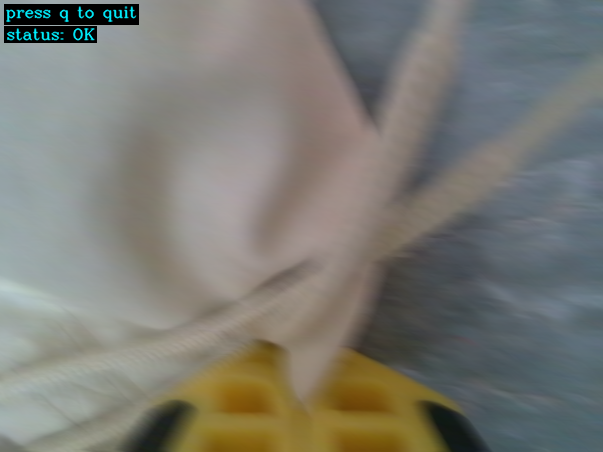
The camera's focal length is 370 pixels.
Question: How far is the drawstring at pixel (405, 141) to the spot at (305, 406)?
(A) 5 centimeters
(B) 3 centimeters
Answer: A

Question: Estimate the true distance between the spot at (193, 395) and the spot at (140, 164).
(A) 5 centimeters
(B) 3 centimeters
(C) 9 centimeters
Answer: A

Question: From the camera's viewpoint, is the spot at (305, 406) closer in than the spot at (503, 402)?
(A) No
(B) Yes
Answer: B

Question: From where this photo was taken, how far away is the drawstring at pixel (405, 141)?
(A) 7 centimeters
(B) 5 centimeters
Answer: A

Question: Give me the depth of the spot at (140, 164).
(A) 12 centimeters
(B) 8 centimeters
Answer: B

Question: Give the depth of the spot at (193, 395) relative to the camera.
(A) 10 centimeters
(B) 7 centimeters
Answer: B

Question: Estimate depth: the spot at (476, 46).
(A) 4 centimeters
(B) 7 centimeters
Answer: B

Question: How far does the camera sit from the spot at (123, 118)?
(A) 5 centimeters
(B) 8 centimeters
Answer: B

